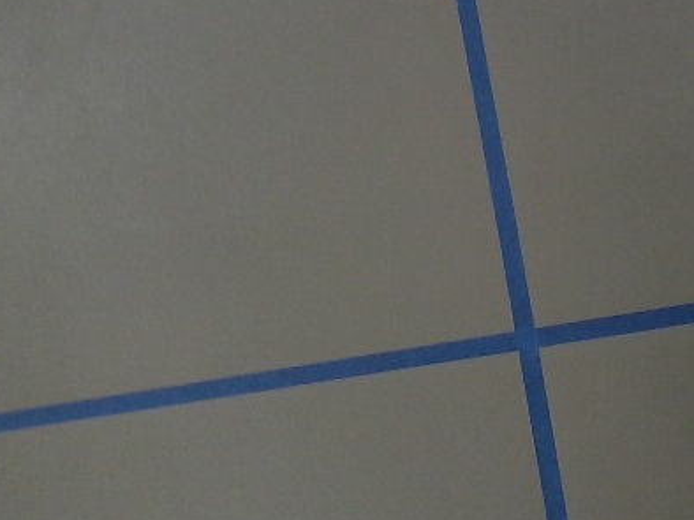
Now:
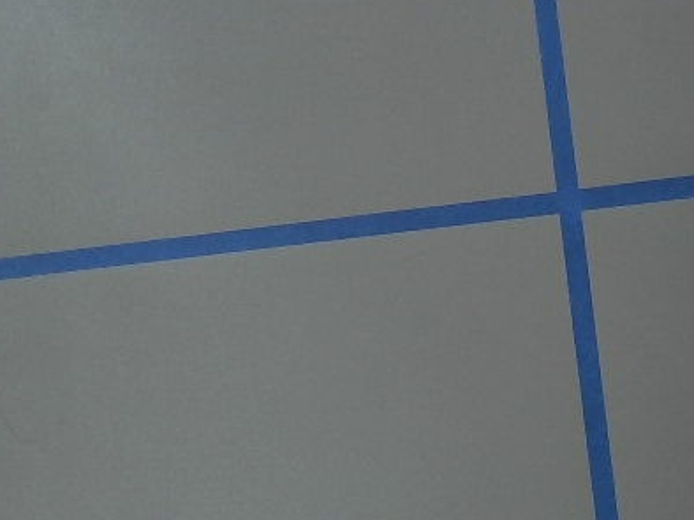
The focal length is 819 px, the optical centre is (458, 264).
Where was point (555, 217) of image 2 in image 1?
[515, 354]
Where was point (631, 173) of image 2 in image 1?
[581, 312]
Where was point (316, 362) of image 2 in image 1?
[304, 495]
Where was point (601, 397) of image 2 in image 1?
[565, 519]
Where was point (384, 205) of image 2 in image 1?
[361, 349]
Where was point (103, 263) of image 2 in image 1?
[110, 411]
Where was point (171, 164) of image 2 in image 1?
[169, 320]
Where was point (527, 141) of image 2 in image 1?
[486, 287]
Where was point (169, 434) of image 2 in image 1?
out of view
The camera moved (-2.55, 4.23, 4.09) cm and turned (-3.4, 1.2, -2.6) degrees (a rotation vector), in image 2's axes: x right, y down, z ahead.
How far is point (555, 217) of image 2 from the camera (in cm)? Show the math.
In image 1: (515, 354)
Lens distortion: small
Without the rotation = (515, 354) rotated by (3.4, -1.2, 2.6) degrees = (495, 307)
Shift in y = 307 − 217 = 90 px
Pixels from centre = 307 − 264 = 43 px
Depth = (focal length × move down − pixels from centre × move ahead) ÷ shift = (819 × 4.23 − 43 × 4.09) ÷ 90 = (3464.37 − 175.87) ÷ 90 = 3288.5 ÷ 90 = 36.5 cm
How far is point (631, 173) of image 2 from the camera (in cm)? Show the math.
In image 1: (581, 312)
Lens distortion: small
Without the rotation = (581, 312) rotated by (3.4, -1.2, 2.6) degrees = (562, 268)
Shift in y = 268 − 173 = 95 px
Pixels from centre = 268 − 264 = 4 px
Depth = (focal length × move down − pixels from centre × move ahead) ÷ shift = (819 × 4.23 − 4 × 4.09) ÷ 95 = (3464.37 − 16.36) ÷ 95 = 3448.01 ÷ 95 = 36.3 cm
